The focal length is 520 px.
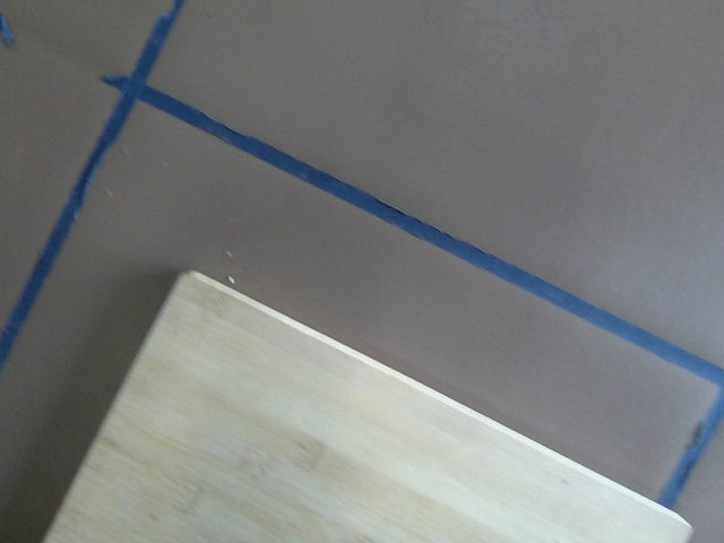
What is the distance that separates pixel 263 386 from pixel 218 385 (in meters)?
0.025

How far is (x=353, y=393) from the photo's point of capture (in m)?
0.295

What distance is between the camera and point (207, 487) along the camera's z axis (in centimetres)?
29.5

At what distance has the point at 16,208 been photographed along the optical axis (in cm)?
31.3

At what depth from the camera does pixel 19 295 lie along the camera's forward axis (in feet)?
1.027

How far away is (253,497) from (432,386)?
121 millimetres

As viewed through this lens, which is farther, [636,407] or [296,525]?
[636,407]

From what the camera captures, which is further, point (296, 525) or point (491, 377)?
point (491, 377)

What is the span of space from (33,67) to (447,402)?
1.030 feet

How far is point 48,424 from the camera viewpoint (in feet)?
1.034

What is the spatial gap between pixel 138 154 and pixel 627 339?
317 millimetres

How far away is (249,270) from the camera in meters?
0.316

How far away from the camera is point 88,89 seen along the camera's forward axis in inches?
12.29

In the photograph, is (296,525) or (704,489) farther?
(704,489)

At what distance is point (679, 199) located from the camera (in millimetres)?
319

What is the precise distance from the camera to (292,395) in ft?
0.968

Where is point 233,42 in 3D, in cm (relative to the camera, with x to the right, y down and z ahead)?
(-7.8, -13.8, 31.6)

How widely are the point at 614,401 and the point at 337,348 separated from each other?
17.4cm

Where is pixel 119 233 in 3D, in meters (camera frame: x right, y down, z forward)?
(-0.147, -0.022, 0.315)

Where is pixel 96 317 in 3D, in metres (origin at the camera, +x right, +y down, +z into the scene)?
(-0.160, 0.029, 0.314)

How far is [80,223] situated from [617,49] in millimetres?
341
